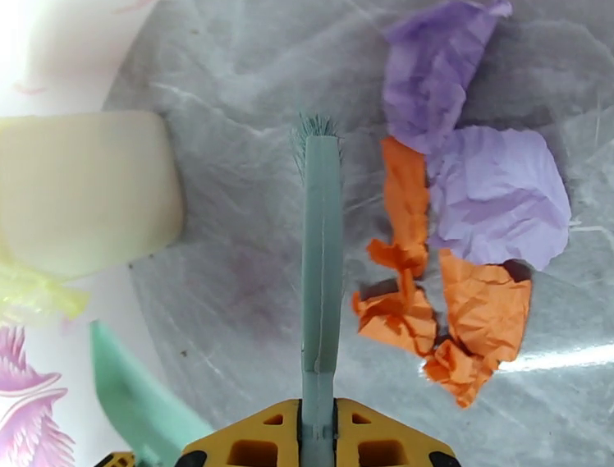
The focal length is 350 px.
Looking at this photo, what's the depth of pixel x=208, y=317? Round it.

41 centimetres.

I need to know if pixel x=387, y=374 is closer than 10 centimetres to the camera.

Nope.

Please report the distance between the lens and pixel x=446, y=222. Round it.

19 centimetres.

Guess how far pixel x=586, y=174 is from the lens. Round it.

12 centimetres.

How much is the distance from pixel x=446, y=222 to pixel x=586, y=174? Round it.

9 centimetres.

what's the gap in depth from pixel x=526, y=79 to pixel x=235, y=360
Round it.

26 centimetres.

